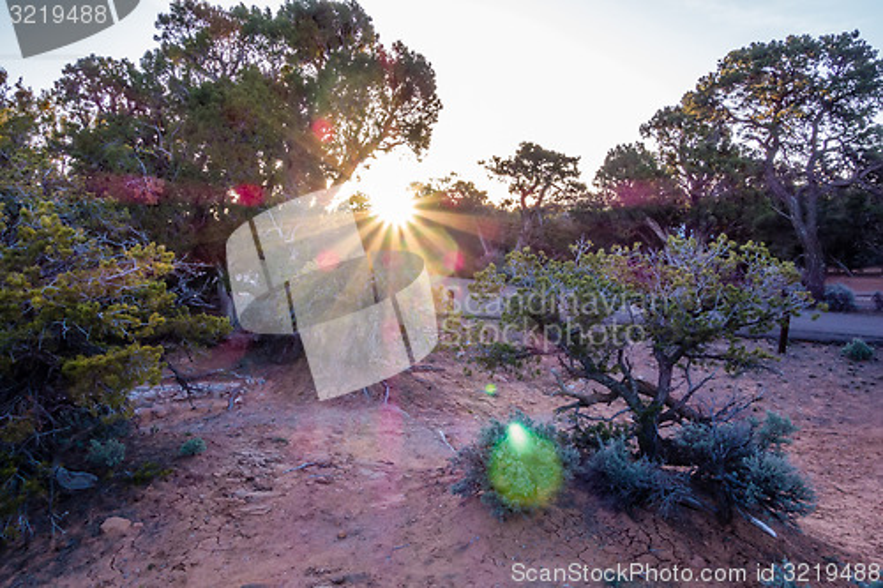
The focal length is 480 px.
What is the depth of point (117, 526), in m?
4.680
